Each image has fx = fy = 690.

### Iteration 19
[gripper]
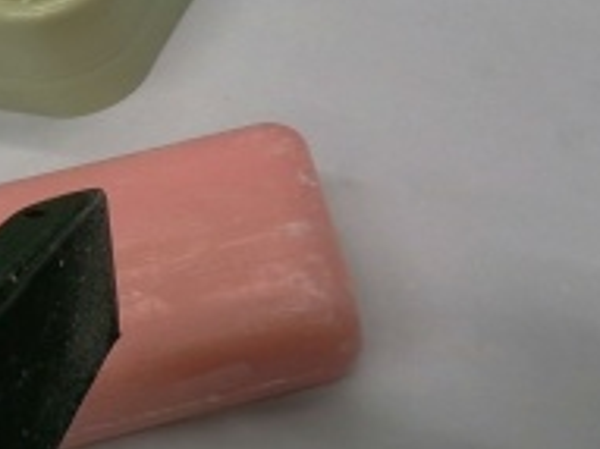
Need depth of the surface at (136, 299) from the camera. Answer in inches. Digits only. 4.9

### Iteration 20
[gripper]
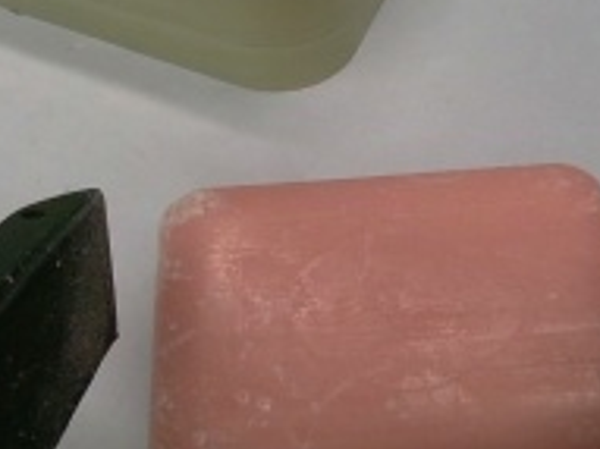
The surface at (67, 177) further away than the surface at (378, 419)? Yes
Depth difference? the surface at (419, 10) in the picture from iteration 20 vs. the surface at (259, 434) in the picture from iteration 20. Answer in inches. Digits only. 3.3
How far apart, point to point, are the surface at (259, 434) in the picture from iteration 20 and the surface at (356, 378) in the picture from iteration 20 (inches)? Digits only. 0.7
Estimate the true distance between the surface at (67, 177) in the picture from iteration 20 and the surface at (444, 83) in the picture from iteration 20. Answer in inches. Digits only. 3.5
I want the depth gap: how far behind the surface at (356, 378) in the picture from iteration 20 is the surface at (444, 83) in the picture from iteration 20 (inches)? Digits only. 3.0
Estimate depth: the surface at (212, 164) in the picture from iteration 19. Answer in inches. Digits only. 5.4
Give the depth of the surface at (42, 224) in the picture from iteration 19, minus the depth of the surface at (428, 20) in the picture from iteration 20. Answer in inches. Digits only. -3.5
